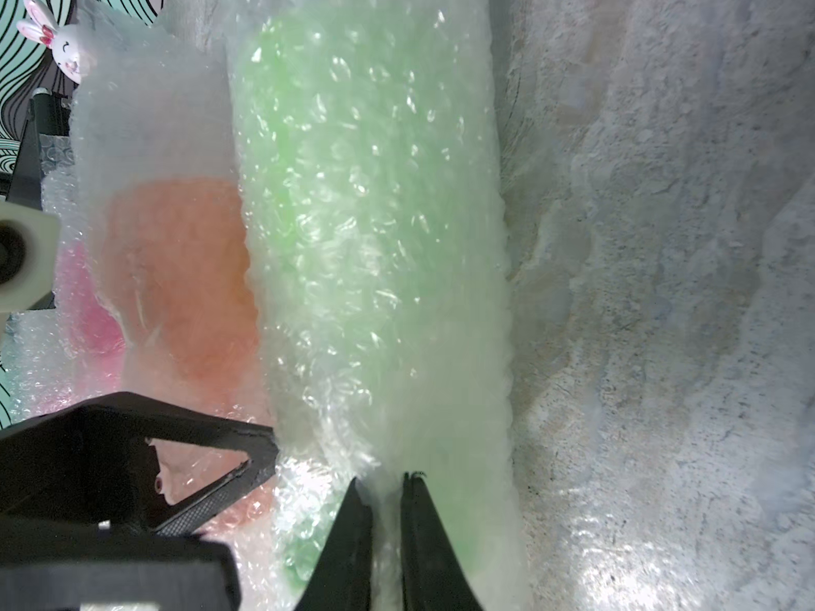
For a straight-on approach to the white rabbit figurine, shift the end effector 264 millimeters left and 141 millimeters up.
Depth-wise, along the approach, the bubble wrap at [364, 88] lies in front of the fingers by 39 millimeters.
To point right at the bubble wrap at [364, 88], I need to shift 4 millimeters left and 93 millimeters up.
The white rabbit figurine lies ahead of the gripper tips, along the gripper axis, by 263 millimeters.
